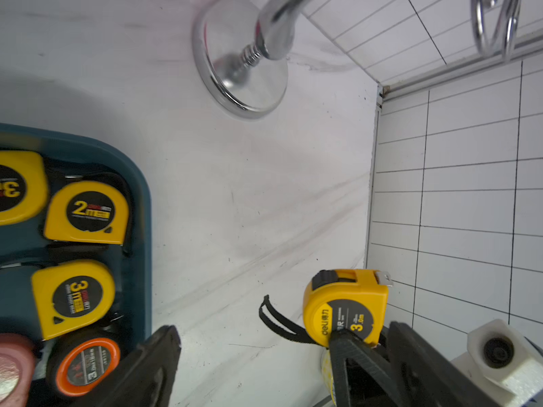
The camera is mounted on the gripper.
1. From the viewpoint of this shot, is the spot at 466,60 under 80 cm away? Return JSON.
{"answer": true}
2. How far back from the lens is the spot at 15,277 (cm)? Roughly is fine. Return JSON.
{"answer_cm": 20}
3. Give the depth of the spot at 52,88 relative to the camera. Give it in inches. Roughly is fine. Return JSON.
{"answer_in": 8}
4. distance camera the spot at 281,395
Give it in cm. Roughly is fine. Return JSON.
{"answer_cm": 41}
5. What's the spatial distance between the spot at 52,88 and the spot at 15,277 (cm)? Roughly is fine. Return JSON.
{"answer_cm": 16}
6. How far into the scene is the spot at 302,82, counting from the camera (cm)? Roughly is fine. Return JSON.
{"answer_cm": 42}
